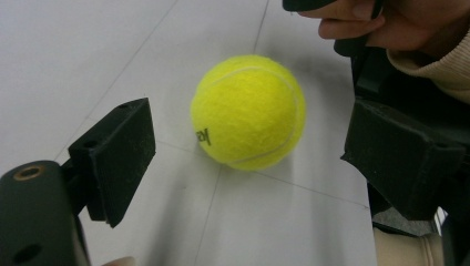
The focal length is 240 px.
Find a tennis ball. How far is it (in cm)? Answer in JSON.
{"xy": [248, 102], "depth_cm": 11.0}
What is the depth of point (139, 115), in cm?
8.3
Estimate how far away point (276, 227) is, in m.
0.142
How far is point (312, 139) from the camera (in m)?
0.189
